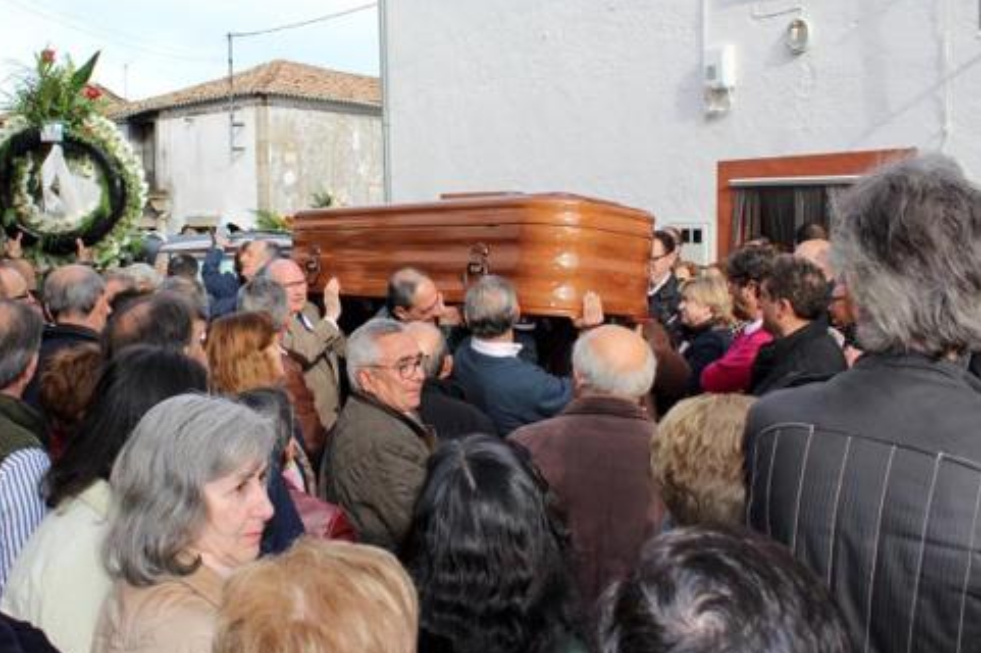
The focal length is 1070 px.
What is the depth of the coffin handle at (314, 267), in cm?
655.9
